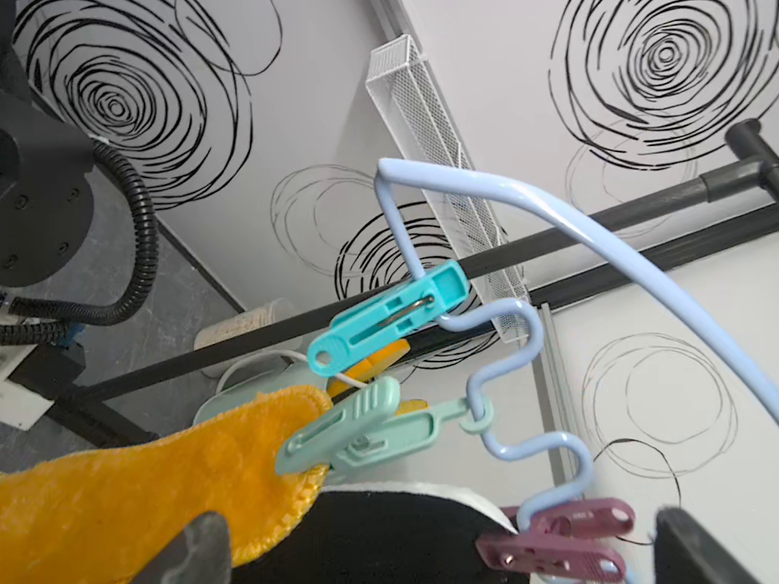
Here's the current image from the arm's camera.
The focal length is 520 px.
**What is the two-direction offset between the gripper axis and the purple peg located at column 553, row 543?**
Right: 4.6cm, then down: 12.8cm.

**What is the depth gap between the gripper fingertips and the purple peg located at column 553, row 543, along the approach direction only?**
About 8.3cm.

